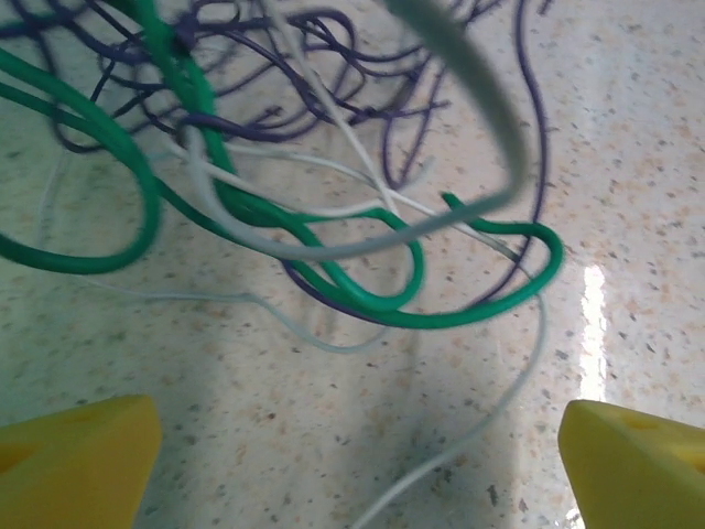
<question>depth check: pixel (263, 508) vs pixel (129, 130), which is farther</question>
<answer>My answer is pixel (129, 130).</answer>
<question>what is distance of pixel (347, 223) to the camera</question>
<answer>The depth is 151 mm.</answer>
<question>Range to pixel (28, 231)?</question>
<answer>157 mm.</answer>
